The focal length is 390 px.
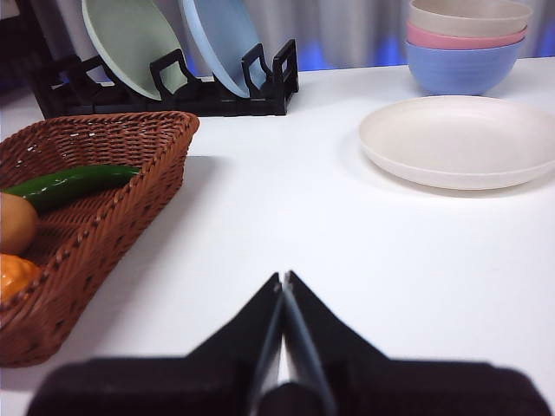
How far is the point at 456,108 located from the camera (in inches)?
18.68

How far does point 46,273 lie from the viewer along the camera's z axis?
21.6 centimetres

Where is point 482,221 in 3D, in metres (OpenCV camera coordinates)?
(0.161, 0.012, 0.319)

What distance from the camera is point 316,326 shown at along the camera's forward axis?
3.61 inches

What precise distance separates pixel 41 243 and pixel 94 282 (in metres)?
0.09

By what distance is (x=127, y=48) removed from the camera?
596 millimetres

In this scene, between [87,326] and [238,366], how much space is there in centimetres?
25.1

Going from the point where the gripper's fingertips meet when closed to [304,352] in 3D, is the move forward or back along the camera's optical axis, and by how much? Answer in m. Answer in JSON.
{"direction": "back", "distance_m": 0.044}

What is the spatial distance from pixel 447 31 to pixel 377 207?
260mm

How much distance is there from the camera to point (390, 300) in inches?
10.26

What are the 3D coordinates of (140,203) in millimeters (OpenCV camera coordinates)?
(-118, -3, 319)

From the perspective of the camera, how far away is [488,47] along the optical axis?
1.510 ft

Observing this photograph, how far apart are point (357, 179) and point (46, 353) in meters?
0.29

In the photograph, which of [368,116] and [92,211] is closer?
[92,211]

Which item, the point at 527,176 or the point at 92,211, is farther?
the point at 92,211

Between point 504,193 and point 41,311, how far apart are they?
358mm

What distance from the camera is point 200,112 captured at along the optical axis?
1.975 feet

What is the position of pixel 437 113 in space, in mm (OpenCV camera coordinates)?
(186, -113, 478)

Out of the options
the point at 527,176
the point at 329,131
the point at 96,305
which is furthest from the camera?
the point at 329,131

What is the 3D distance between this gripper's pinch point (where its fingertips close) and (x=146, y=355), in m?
0.15

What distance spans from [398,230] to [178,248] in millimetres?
184

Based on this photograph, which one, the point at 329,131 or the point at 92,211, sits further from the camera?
the point at 329,131

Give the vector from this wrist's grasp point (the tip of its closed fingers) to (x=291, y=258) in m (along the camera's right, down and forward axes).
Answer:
(0.006, 0.015, 0.172)

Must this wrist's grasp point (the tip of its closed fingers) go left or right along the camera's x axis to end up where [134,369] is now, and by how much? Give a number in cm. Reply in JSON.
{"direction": "left", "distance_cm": 2.1}

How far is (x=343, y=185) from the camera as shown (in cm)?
39.2

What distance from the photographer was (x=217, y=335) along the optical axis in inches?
3.45

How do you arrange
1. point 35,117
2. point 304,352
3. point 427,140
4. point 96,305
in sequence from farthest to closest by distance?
point 35,117 → point 427,140 → point 96,305 → point 304,352
